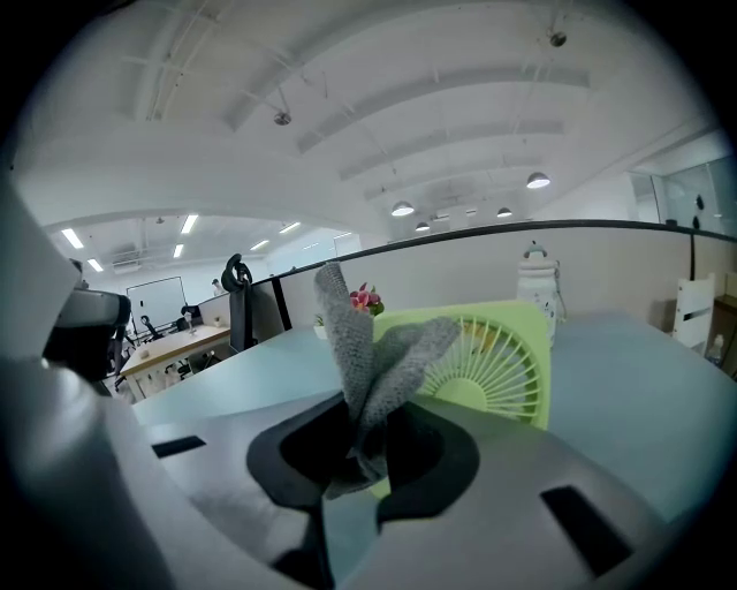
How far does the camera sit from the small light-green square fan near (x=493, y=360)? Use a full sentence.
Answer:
From where the picture was taken, the small light-green square fan near (x=493, y=360) is about 9.5 centimeters away.
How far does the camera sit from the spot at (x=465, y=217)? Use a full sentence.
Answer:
From where the picture was taken, the spot at (x=465, y=217) is about 488.3 centimeters away.
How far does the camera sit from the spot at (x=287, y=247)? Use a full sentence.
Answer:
From where the picture was taken, the spot at (x=287, y=247) is about 569.3 centimeters away.
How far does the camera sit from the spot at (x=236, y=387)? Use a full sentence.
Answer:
From where the picture was taken, the spot at (x=236, y=387) is about 30.8 centimeters away.
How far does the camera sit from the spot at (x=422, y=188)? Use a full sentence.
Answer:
From where the picture was taken, the spot at (x=422, y=188) is about 432.6 centimeters away.
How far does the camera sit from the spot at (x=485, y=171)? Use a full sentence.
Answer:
From where the picture was taken, the spot at (x=485, y=171) is about 344.3 centimeters away.
